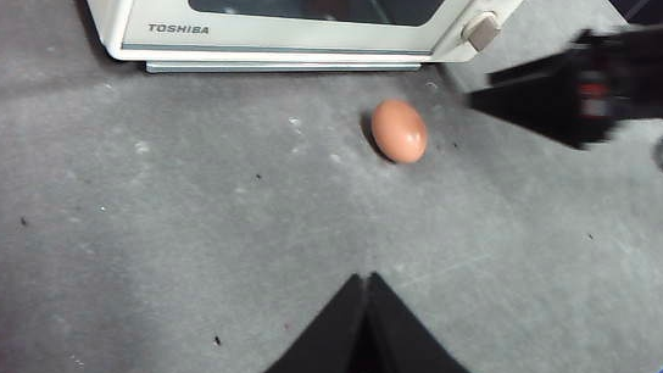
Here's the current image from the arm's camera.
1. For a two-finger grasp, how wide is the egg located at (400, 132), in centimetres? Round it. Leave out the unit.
5
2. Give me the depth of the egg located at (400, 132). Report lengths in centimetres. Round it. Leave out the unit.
46
